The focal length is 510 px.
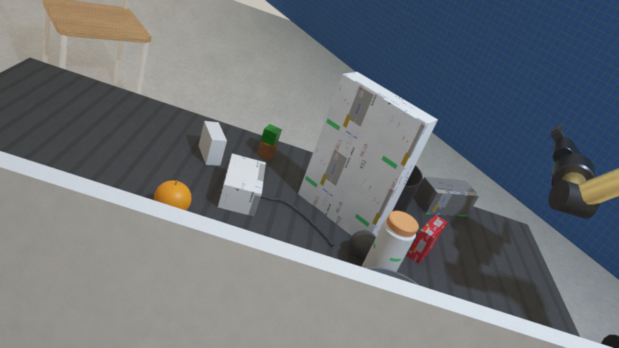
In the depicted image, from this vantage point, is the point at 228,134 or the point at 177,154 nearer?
the point at 177,154

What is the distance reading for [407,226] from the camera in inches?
34.71

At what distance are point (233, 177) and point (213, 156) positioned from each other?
0.127 m

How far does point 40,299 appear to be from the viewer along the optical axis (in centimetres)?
49.2

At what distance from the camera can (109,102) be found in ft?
3.928

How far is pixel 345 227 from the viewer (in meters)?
1.060

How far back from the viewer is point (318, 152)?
1.060 m

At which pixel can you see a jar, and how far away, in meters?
(392, 242), 0.883 meters

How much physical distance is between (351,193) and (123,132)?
516 mm

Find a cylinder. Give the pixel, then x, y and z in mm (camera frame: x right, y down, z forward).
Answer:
(266, 150), at (-102, -55, 1196)

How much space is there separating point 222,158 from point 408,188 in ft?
1.359

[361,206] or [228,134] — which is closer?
[361,206]

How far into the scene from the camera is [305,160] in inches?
49.61

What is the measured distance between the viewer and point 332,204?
1.068 meters

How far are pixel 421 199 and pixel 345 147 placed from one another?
0.327 meters

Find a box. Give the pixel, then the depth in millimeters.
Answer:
(242, 185), 982 millimeters

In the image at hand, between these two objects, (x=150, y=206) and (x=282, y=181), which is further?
(x=282, y=181)

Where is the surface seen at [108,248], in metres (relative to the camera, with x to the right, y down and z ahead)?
(-0.179, 0.066, 0.451)

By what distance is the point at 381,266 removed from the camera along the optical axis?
0.911 m

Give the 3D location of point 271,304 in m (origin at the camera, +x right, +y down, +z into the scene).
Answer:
(-0.034, 0.120, 0.465)
